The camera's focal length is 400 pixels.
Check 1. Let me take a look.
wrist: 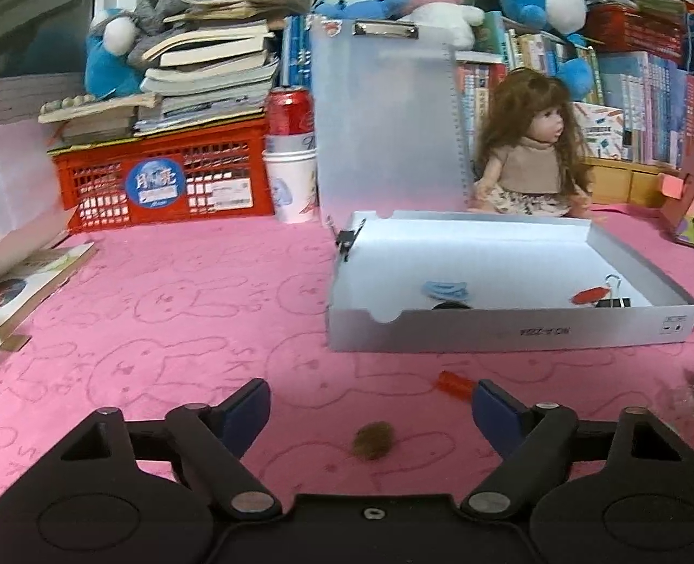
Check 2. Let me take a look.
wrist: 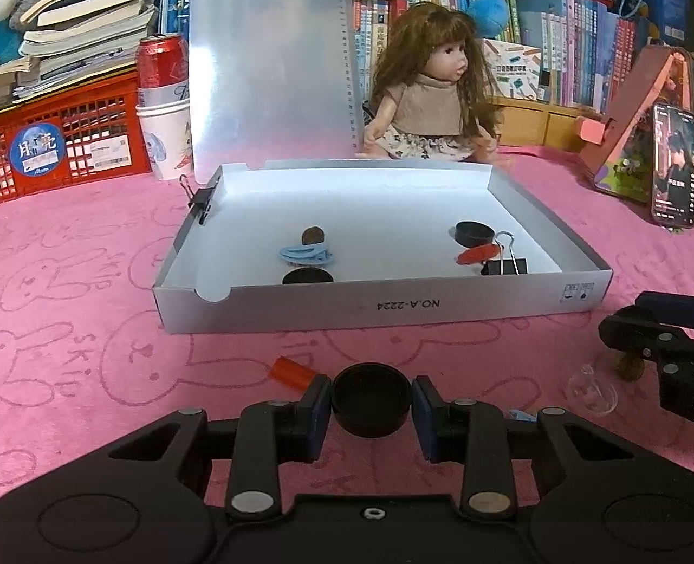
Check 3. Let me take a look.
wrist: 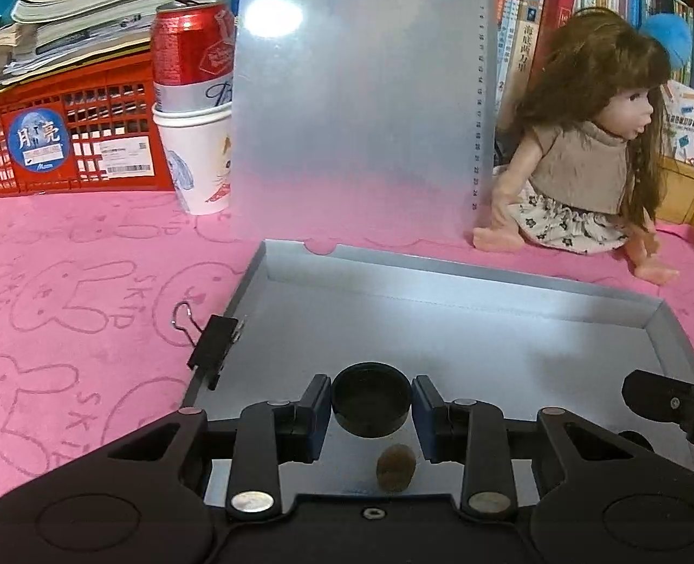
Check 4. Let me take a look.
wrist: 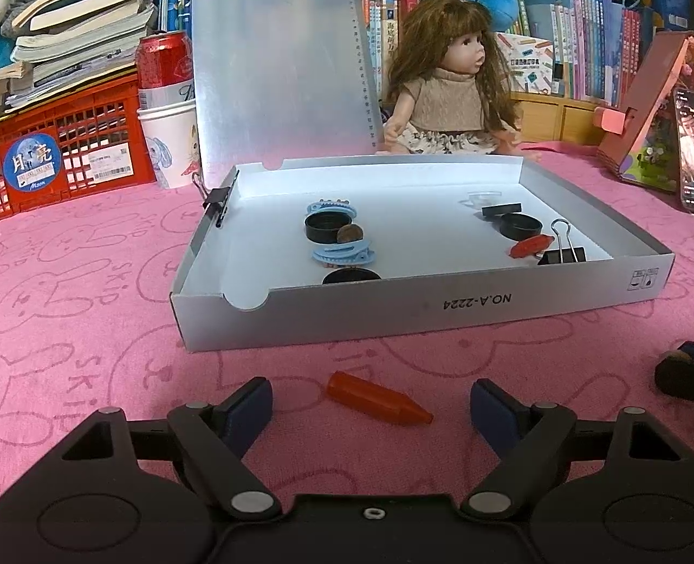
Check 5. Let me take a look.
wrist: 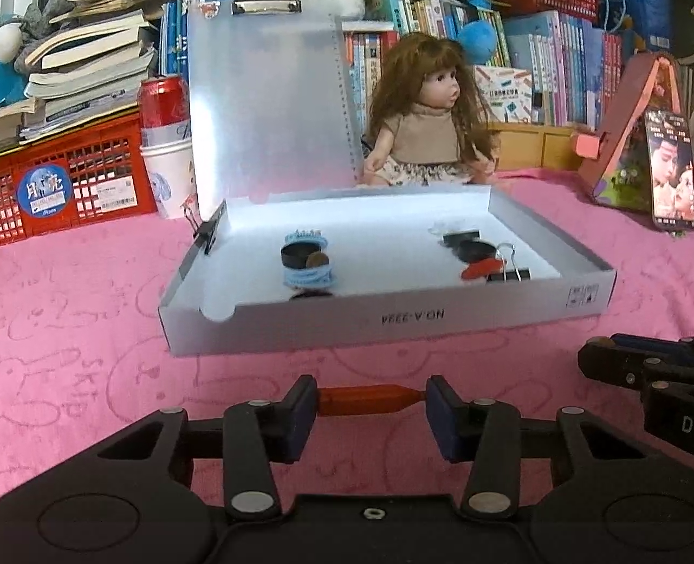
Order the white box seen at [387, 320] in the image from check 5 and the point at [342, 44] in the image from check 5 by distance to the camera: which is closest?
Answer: the white box seen at [387, 320] in the image from check 5
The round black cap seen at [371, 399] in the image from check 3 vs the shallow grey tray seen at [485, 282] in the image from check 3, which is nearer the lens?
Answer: the round black cap
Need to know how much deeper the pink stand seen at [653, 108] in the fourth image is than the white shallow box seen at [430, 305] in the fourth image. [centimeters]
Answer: 19.7 cm
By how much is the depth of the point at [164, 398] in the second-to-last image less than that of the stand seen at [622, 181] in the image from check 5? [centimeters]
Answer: 30.6 cm
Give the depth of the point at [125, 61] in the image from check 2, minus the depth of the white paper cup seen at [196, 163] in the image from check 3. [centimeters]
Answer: 9.3 cm
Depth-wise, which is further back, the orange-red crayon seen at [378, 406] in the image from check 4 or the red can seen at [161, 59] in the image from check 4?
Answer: the red can
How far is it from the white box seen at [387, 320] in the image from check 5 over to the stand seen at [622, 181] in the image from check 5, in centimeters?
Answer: 47.4 cm
